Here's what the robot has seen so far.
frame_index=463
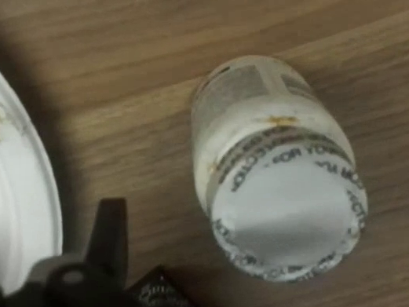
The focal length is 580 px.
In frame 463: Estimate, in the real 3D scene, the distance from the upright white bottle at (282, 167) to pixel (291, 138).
0.008 m
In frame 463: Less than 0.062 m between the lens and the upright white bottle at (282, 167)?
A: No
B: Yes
A
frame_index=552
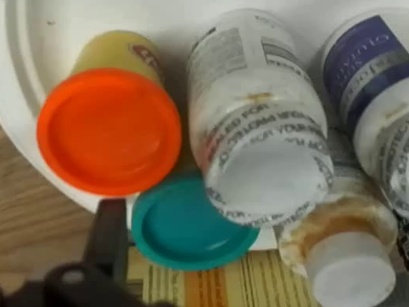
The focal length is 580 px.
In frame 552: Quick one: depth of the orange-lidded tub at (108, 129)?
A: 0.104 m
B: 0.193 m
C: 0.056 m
B
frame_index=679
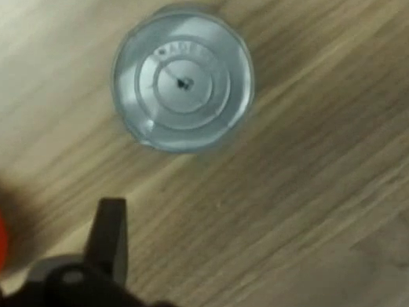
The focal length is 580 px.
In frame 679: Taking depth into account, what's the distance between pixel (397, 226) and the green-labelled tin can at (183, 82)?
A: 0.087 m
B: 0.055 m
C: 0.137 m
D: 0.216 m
C
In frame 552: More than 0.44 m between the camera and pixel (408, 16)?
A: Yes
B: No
B
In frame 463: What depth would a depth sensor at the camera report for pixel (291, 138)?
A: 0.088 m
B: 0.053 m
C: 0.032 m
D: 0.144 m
D
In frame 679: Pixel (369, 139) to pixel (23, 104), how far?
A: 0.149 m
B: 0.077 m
A
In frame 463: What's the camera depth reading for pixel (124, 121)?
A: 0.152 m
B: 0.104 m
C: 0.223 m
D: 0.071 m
C
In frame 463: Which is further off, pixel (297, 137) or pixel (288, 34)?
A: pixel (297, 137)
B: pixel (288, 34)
B
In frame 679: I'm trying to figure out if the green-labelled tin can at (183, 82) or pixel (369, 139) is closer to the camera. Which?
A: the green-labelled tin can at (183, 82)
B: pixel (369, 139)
A
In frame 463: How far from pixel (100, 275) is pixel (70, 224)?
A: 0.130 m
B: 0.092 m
A
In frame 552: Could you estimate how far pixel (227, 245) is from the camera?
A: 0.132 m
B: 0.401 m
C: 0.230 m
C
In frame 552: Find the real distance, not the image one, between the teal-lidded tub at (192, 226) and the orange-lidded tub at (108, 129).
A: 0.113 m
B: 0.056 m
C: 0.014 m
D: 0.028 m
B
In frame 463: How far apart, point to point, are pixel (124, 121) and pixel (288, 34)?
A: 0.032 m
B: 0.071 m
B
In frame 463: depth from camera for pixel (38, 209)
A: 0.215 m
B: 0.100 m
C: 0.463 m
A
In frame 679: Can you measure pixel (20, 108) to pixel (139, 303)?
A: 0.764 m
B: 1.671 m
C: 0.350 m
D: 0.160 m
D
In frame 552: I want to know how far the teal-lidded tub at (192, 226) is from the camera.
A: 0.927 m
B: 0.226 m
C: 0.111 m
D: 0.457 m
B
